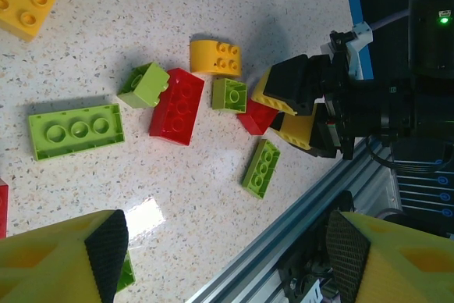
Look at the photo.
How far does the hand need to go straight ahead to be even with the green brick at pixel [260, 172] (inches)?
8.5 inches
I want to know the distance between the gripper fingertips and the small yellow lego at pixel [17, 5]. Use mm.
196 millimetres
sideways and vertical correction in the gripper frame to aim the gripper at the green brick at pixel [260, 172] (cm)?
3.8 centimetres to the right, 14.5 centimetres down
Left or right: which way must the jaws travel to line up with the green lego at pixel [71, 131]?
Left
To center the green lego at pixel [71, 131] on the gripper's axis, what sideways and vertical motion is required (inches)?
4.4 inches to the left, 1.4 inches down
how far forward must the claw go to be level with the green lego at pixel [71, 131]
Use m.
0.119 metres
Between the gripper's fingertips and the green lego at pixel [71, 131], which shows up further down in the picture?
The gripper's fingertips
